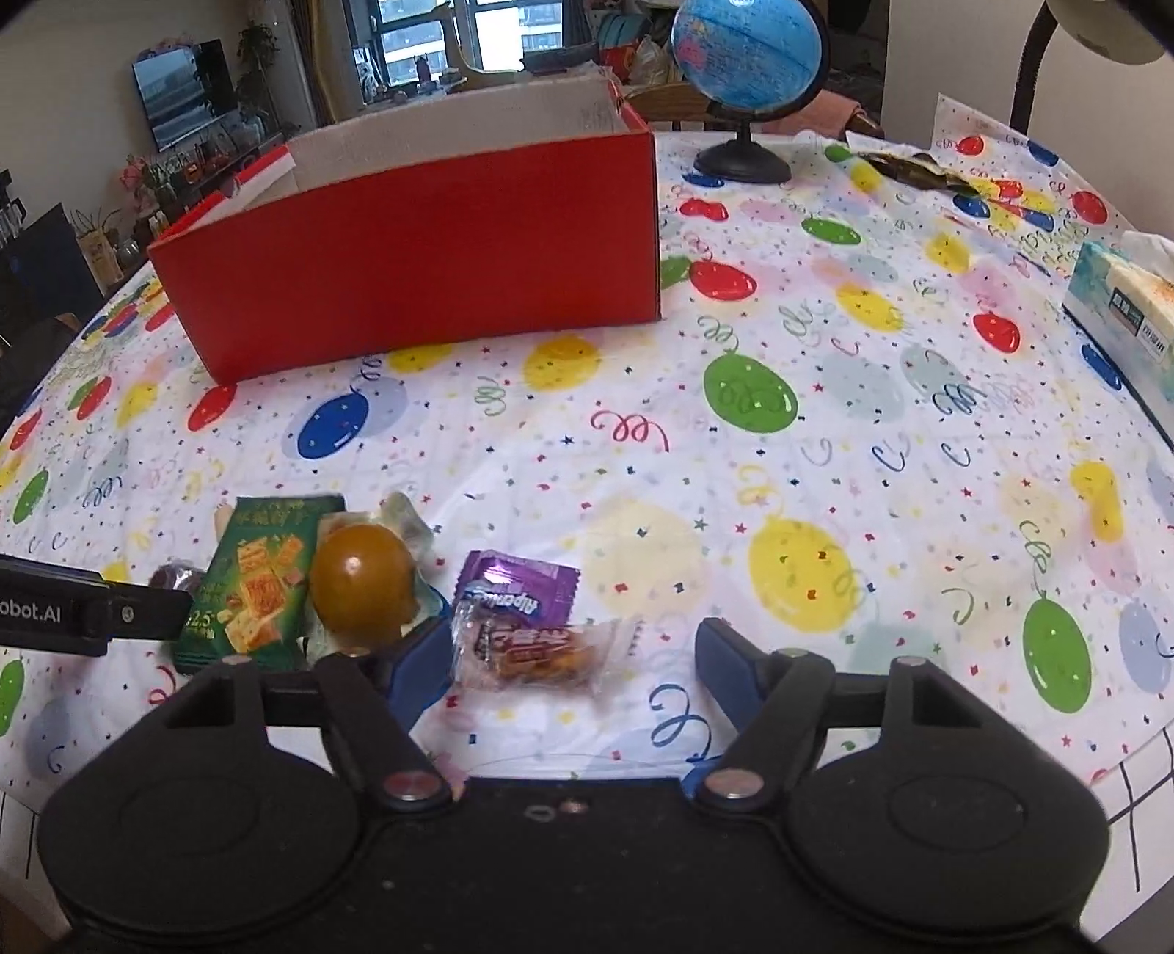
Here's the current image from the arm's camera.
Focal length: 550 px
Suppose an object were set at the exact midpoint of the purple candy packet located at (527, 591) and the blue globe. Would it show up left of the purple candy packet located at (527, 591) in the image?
no

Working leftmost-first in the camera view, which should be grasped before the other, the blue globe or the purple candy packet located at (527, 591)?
the purple candy packet

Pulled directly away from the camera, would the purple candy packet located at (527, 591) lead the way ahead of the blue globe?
no

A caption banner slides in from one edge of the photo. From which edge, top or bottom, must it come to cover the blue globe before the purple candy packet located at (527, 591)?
top

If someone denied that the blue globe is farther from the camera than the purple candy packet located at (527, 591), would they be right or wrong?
wrong

